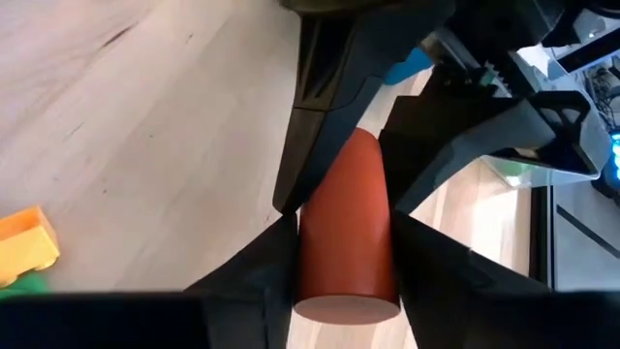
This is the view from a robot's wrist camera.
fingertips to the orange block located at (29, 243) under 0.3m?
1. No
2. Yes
2.
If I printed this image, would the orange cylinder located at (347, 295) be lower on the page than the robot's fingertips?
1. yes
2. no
1.
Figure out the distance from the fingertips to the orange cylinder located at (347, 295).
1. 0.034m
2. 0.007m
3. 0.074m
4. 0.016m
1.
